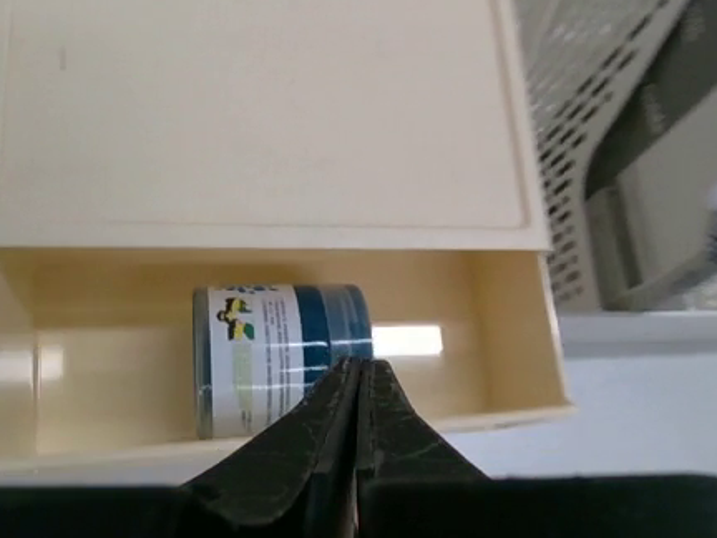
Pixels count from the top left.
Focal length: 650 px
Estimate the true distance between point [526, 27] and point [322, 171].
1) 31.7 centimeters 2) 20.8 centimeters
2

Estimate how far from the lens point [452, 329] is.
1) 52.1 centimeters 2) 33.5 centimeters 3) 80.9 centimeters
2

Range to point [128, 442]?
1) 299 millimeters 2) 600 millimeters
1

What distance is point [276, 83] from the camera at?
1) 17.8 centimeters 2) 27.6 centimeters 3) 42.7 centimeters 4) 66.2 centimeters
2

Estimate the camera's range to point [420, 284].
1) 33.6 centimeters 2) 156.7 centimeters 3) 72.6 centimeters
1

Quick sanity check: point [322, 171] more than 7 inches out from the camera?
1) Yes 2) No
1

